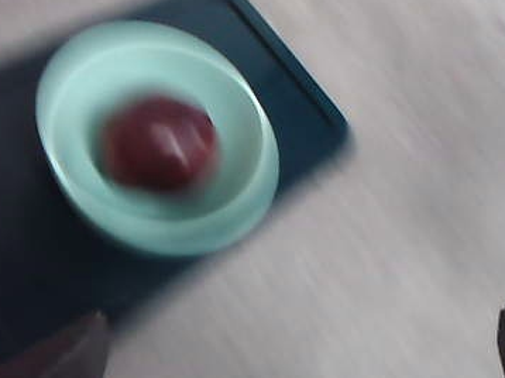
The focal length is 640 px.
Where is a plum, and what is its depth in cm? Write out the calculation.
Pixel: (158, 143)
Opposite edges: (102, 143), (217, 143)
Size in pixels = 217 - 102 = 115 px
Physical size ≈ 6.4 cm
Depth = focal length * physical size / size in pixels = 640 * 6.4 / 115 = 35.6 cm
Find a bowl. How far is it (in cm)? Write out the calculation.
Pixel: (117, 62)
Opposite edges: (60, 186), (250, 90)
Size in pixels = sqrt((250 - 60)^2 + (186 - 90)^2) = 213 px
Physical size ≈ 12.1 cm
Depth = focal length * physical size / size in pixels = 640 * 12.1 / 213 = 36.4 cm
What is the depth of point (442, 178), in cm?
48.2
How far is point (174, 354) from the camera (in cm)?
34.7
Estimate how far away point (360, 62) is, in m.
0.499
